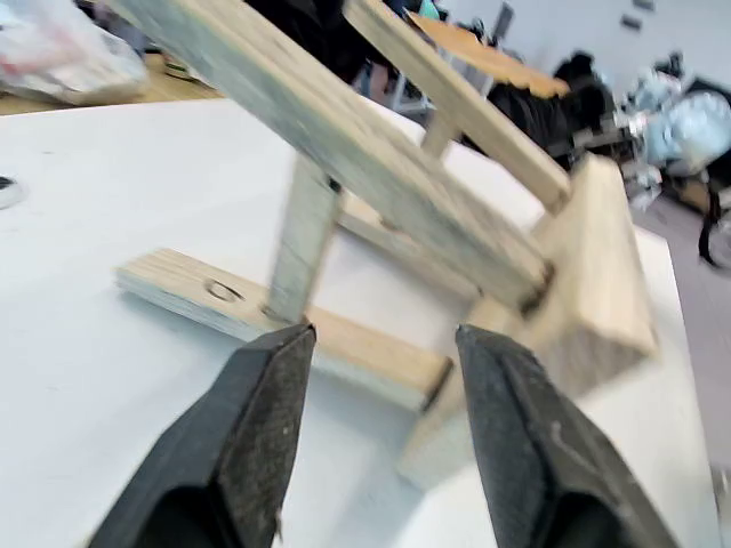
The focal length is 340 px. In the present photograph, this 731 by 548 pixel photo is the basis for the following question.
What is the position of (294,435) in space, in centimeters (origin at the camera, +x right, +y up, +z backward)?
(-2.0, -3.3, -8.4)

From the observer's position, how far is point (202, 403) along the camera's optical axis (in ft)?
0.204

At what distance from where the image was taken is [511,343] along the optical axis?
0.079 m

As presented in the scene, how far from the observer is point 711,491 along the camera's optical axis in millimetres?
255

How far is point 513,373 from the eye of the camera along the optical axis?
0.221 feet

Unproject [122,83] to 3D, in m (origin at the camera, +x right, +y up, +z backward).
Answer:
(-0.349, 0.297, -0.473)

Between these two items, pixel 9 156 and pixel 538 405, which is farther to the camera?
pixel 9 156

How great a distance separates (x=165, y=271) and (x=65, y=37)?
1.484 feet

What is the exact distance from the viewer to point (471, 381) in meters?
0.084

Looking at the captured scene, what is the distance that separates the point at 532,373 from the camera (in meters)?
0.068

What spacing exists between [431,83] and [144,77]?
482mm

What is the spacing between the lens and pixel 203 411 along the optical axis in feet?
0.198

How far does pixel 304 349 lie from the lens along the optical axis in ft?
0.297

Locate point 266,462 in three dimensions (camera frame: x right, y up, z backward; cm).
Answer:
(-2.1, -3.1, -6.7)

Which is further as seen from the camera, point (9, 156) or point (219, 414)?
point (9, 156)

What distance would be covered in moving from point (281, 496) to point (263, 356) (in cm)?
3.1

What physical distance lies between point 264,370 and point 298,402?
2.2cm

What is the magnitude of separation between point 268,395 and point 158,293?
18.1 centimetres

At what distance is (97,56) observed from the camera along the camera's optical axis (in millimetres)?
453

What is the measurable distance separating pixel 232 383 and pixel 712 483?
372mm
